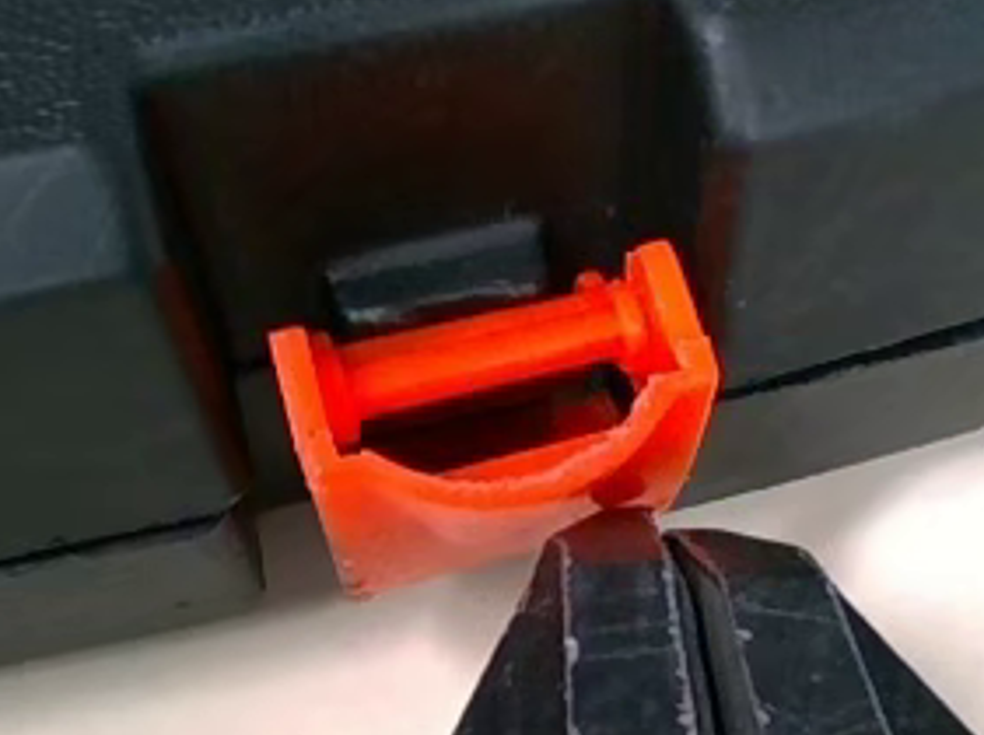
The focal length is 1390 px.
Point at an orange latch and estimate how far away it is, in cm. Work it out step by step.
Position in the image: (411, 512)
Endpoints: (301, 468), (713, 358)
Span in pixels = √((713 - 301)² + (468 - 358)²) = 426 px
Actual span ≈ 2.8 cm
Distance from the camera = focal length · actual span / span in pixels = 1390 · 2.8 / 426 = 9.1 cm
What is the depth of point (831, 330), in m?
0.108
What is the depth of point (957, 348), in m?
0.120
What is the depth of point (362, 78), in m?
0.085
